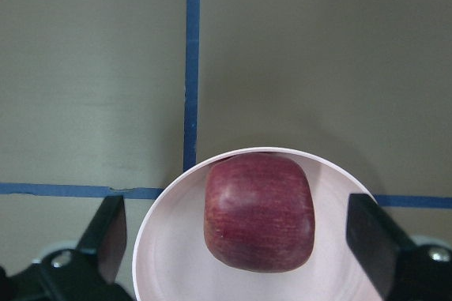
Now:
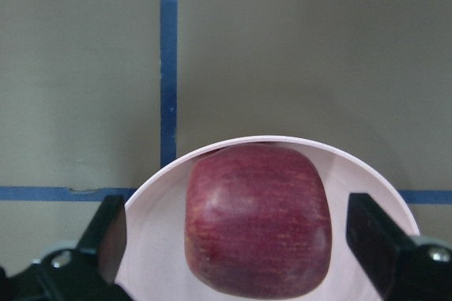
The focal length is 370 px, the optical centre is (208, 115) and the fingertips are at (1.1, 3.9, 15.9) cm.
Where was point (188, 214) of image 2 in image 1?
[207, 204]
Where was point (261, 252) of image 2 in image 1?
[261, 232]
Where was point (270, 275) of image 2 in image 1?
[268, 249]
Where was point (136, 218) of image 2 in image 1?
[163, 212]
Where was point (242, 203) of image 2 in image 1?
[248, 195]
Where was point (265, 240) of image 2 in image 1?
[264, 223]
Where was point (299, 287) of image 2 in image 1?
[289, 260]
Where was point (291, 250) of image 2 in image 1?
[283, 230]
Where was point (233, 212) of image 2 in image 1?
[241, 201]
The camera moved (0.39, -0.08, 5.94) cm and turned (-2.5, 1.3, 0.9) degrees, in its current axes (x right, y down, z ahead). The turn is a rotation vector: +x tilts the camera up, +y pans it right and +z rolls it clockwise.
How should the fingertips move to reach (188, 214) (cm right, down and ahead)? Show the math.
In image 1: (207, 204)
Lens distortion: small
Without the rotation = (207, 204) rotated by (2.5, -1.3, -0.9) degrees = (200, 187)
Disparity in y = 187 − 214 = -27 px
Pixels from centre = 187 − 115 = 72 px
Depth = (focal length × move down − pixels from centre × move ahead) ÷ disparity = (370 × (-0.08) − 72 × 5.94) ÷ (-27) = (-29.6 − 427.68) ÷ (-27) = -457.28 ÷ (-27) = 16.9 cm
Right of the camera = (x − centre x) × depth ÷ focal length = (188 − 208) × 16.9 ÷ 370 = -0.9 cm
Down from the camera = (y − centre y) × depth ÷ focal length = (214 − 115) × 16.9 ÷ 370 = 4.5 cm
Offset = (right, down, depth) − fingertips = (-0.9, 4.5, 16.9) − (1.1, 3.9, 15.9) = (-2.0, 0.6, 1.0) cm
If I closed now, would that point be between the fingertips? maybe
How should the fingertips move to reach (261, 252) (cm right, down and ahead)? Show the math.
In image 1: (261, 232)
Lens distortion: small
Without the rotation = (261, 232) rotated by (2.5, -1.3, -0.9) degrees = (254, 213)
Disparity in y = 213 − 252 = -39 px
Pixels from centre = 213 − 115 = 98 px
Depth = (focal length × move down − pixels from centre × move ahead) ÷ disparity = (370 × (-0.08) − 98 × 5.94) ÷ (-39) = (-29.6 − 582.12) ÷ (-39) = -611.72 ÷ (-39) = 15.7 cm
Right of the camera = (x − centre x) × depth ÷ focal length = (261 − 208) × 15.7 ÷ 370 = 2.2 cm
Down from the camera = (y − centre y) × depth ÷ focal length = (252 − 115) × 15.7 ÷ 370 = 5.8 cm
Offset = (right, down, depth) − fingertips = (2.2, 5.8, 15.7) − (1.1, 3.9, 15.9) = (1.1, 1.9, -0.2) cm
If I closed now, would that point be between the fingertips? no
